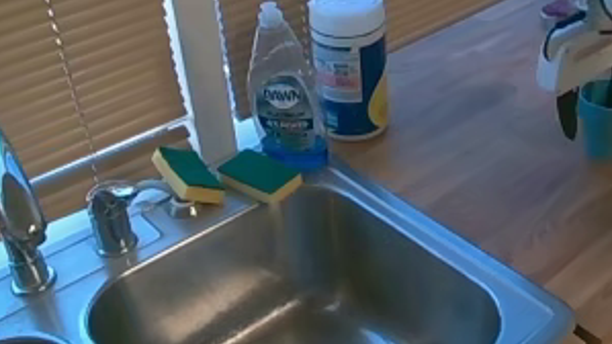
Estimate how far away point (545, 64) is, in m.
1.007
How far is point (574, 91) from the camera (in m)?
1.050
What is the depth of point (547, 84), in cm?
101.6
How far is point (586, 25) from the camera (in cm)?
101.0
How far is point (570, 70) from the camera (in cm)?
101.1
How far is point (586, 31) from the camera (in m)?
1.002
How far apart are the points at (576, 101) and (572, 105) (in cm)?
0.8
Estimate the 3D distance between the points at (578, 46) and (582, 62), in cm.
3.0
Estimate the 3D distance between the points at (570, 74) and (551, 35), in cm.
6.3
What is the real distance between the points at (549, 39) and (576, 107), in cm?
12.9
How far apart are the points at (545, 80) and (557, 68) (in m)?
0.028
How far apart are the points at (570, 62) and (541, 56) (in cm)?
3.5
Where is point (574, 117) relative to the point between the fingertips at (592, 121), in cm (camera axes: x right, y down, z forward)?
-3.6, -0.8, -5.4
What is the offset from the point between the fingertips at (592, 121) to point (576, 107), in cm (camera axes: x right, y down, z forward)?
-3.5, -2.1, -6.2
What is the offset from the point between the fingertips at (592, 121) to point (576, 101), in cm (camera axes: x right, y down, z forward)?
-3.6, -2.9, -6.8
